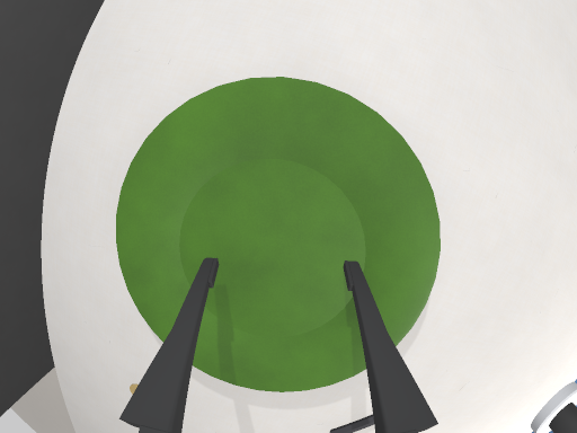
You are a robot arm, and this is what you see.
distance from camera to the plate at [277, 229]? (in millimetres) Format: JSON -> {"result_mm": 144}
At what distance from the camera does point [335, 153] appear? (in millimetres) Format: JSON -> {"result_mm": 129}
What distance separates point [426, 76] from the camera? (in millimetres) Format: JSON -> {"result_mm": 126}
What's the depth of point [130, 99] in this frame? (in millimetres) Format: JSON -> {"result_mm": 139}
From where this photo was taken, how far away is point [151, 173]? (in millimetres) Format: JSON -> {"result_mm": 134}
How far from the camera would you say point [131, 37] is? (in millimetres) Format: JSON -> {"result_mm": 131}
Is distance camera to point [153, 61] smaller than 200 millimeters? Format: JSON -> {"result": true}
